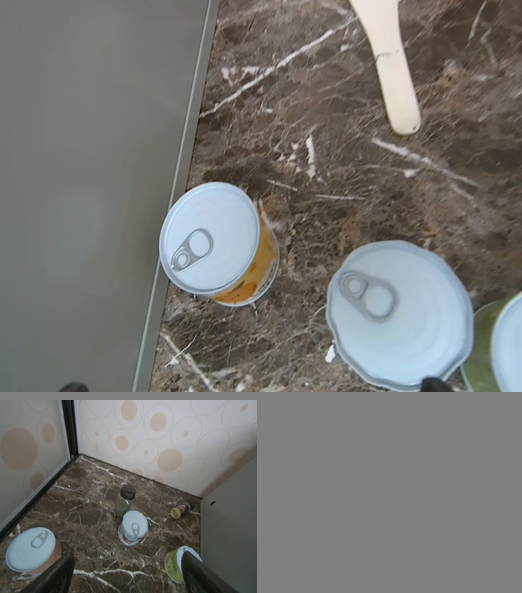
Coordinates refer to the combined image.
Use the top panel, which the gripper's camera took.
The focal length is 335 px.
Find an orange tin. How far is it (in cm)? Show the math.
Location: (215, 243)
Edge pixels: (202, 295), (240, 189)
Span in pixels = sqrt((240 - 202)^2 + (295 - 189)^2) = 113 px
Real span: about 7.4 cm
Distance = focal length * real span / span in pixels = 335 * 7.4 / 113 = 21.9 cm
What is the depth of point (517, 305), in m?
0.172
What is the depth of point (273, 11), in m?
0.376
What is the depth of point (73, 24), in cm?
20.5
